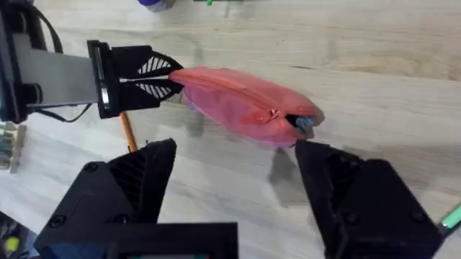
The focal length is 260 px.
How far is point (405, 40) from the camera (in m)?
0.351
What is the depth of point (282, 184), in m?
0.395
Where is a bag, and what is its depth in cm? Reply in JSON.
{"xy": [258, 108], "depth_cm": 33.3}
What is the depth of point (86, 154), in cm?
58.3
